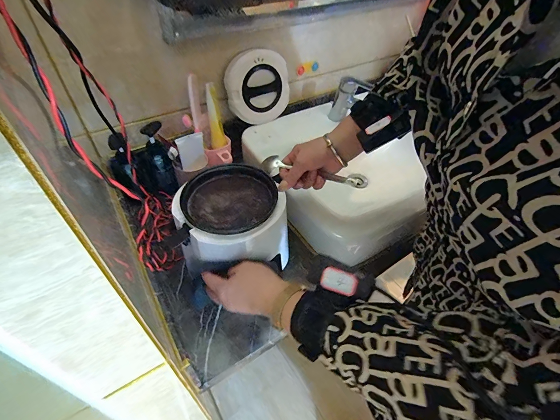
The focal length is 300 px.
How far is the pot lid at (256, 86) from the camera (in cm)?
74.4
